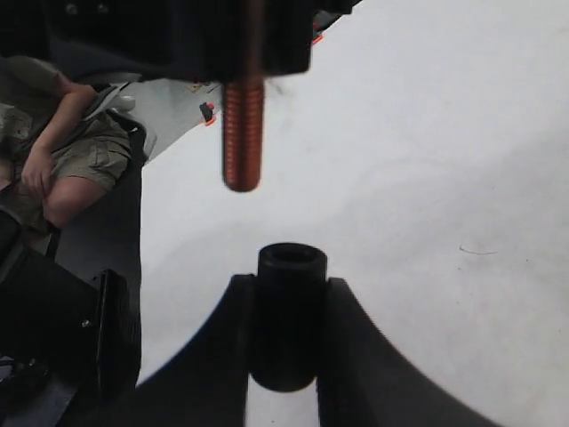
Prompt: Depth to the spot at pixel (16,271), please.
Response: It's roughly 386 mm from the lens.

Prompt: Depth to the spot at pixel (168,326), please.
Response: It's roughly 394 mm from the lens.

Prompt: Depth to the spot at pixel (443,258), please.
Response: It's roughly 280 mm from the lens.

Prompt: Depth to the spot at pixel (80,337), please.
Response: It's roughly 418 mm from the lens.

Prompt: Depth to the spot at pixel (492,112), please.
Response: It's roughly 337 mm from the lens.

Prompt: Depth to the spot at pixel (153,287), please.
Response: It's roughly 448 mm from the lens.

